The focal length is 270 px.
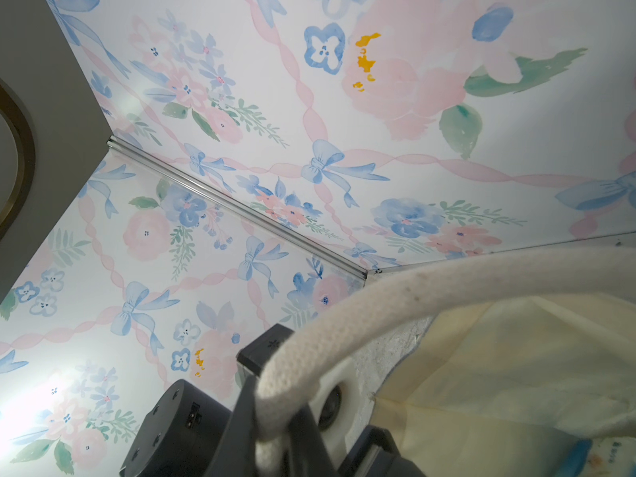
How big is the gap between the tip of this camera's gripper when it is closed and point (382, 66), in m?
0.361

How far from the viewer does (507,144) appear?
14.99 inches

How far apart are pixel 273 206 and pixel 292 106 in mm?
403

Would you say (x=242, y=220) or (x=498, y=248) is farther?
(x=242, y=220)

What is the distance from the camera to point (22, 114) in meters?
1.070

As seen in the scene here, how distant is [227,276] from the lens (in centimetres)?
84.1

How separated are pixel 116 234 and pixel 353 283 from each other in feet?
2.644

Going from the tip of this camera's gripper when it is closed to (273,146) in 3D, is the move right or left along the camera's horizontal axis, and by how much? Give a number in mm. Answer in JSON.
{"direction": "left", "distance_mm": 83}

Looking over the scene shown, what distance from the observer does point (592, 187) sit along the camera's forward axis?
15.47 inches

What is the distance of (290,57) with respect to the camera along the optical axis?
0.370 meters

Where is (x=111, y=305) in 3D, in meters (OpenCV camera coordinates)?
(-0.593, 0.180, 0.687)

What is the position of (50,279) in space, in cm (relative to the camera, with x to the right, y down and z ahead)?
(-74.1, 10.7, 63.5)

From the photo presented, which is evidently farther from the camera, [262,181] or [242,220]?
[242,220]

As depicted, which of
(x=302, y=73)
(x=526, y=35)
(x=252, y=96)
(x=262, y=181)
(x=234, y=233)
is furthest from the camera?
(x=234, y=233)

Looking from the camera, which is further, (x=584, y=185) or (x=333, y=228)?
(x=333, y=228)

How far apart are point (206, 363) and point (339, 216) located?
565mm

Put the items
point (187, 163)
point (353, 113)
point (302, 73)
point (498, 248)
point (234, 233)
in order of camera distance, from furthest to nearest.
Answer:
point (234, 233) > point (187, 163) > point (498, 248) > point (353, 113) > point (302, 73)

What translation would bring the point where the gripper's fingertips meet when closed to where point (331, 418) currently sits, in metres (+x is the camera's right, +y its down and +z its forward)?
(0.019, 0.021, 0.022)

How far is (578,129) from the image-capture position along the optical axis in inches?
13.27

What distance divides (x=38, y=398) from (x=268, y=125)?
0.857m

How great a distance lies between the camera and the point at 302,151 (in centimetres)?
54.0

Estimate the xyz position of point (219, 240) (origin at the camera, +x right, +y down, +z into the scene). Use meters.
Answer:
(-0.332, 0.007, 0.850)

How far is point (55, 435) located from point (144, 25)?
90.4 cm

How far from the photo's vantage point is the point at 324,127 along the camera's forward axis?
46.3 cm

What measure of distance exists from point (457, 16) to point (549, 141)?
0.604 feet

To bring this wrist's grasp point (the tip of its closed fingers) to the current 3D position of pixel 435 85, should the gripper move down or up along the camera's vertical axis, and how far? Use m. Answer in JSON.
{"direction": "up", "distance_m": 0.220}

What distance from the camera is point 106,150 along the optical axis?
76.3cm
